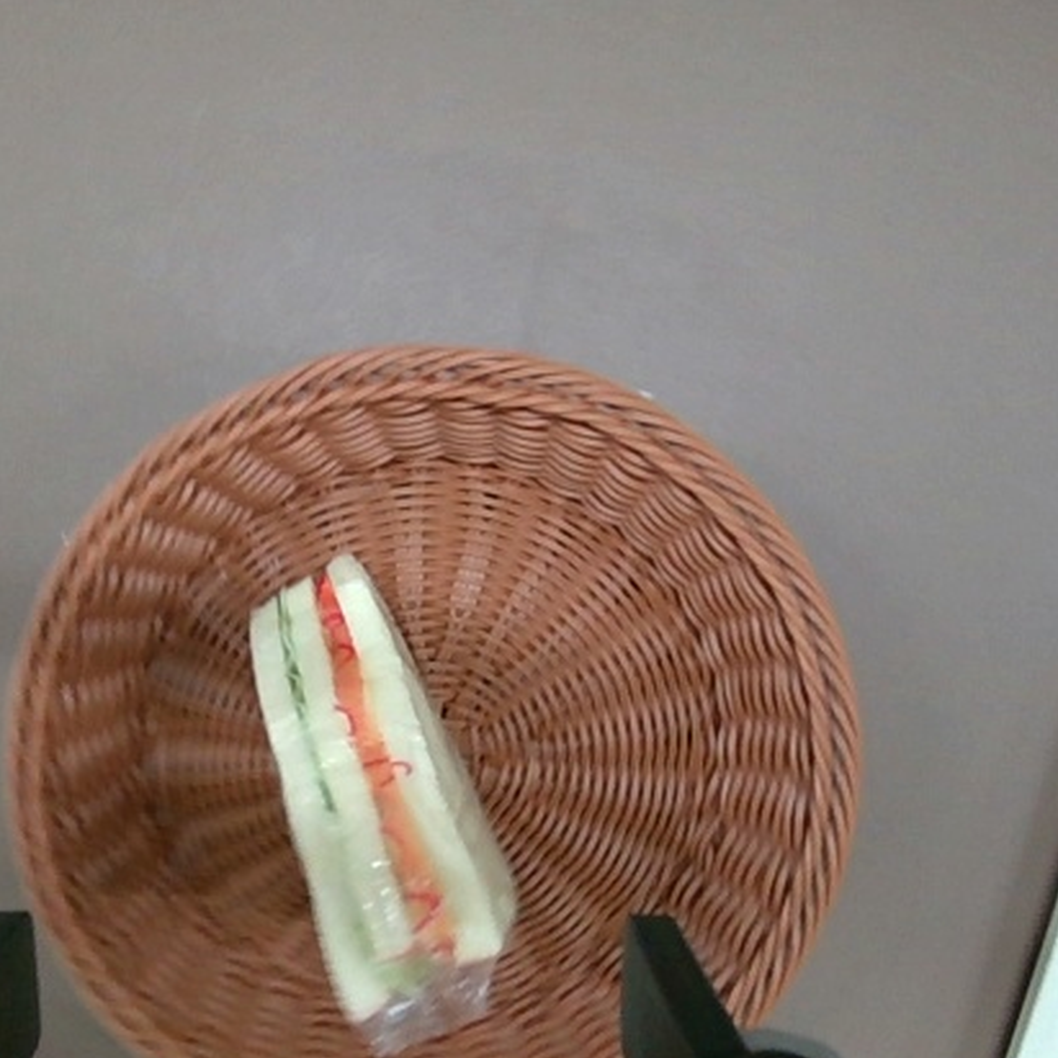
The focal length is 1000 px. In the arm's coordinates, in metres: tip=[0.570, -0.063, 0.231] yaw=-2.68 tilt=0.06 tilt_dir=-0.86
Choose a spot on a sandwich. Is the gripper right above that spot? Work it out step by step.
Sandwich: pixel (379, 812)
Spot straight below the gripper: (376, 729)
Offset right in the picture: about 0.001 m
Offset up in the picture: about -0.022 m
Picture right, in the arm's axes = (cos(yaw), sin(yaw)) = (cos(-2.68), sin(-2.68)) = (-0.895, -0.445)
Picture up, in the arm's axes = (-sin(yaw), cos(yaw)) = (0.445, -0.895)
Move = offset right * picture right + offset up * picture up = 0.001 * (-0.895, -0.445) + (-0.022) * (0.445, -0.895) = (-0.011, 0.019) m
Goal = tip + move = (0.570, -0.063) + (-0.011, 0.019) = (0.559, -0.044) m
Length of the move = sqrt((-0.011)^2 + 0.019^2) = 0.022 m
Lined up (within 0.02 m)? 0.022 >= 0.02, so no
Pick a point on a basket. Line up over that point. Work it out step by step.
Basket: pixel (714, 601)
Spot straight below the gripper: (376, 729)
Offset right in the picture: about 0.119 m
Offset up in the picture: about 0.032 m
Picture right, in the arm's axes = (cos(yaw), sin(yaw)) = (cos(-2.68), sin(-2.68)) = (-0.895, -0.445)
Picture up, in the arm's axes = (-sin(yaw), cos(yaw)) = (0.445, -0.895)
Move = offset right * picture right + offset up * picture up = 0.119 * (-0.895, -0.445) + 0.032 * (0.445, -0.895) = (-0.092, -0.082) m
Goal = tip + move = (0.570, -0.063) + (-0.092, -0.082) = (0.478, -0.145) m
Length of the move = sqrt((-0.092)^2 + (-0.082)^2) = 0.123 m
Already lined up (within 0.02 m)? 0.123 >= 0.02, so no
